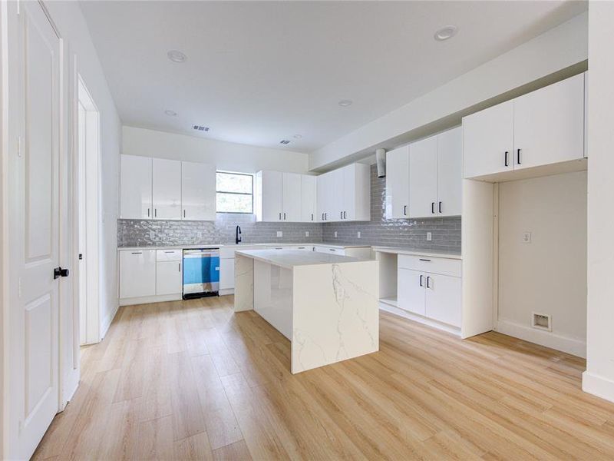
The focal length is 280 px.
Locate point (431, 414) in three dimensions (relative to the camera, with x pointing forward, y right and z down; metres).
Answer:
(1.74, 0.77, 1.14)

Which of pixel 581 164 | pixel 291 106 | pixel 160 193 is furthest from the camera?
pixel 160 193

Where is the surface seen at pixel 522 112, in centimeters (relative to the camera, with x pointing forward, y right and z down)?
(251, 191, -104)

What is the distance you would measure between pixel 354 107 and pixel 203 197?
9.56ft

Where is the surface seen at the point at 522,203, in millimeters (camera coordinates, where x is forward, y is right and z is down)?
(3037, 2304, -284)

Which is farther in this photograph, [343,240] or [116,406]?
[343,240]

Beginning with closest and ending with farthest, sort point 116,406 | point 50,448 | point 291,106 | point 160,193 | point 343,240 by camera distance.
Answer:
1. point 50,448
2. point 116,406
3. point 291,106
4. point 160,193
5. point 343,240

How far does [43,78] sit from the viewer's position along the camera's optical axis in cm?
151

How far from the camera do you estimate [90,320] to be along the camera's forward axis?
2.78 metres

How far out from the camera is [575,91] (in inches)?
86.8

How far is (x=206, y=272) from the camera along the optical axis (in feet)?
15.6

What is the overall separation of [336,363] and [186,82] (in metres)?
3.35

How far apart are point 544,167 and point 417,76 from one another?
1543 mm

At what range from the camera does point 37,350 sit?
144 cm

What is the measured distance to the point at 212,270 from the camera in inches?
189

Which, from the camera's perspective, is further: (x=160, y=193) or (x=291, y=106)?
(x=160, y=193)

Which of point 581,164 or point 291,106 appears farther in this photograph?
point 291,106

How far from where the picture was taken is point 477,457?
1414 millimetres

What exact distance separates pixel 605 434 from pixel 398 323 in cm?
199

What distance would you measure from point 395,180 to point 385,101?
1069mm

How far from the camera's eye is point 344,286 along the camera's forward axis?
2481mm

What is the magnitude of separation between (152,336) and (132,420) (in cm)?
148

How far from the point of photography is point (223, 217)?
216 inches
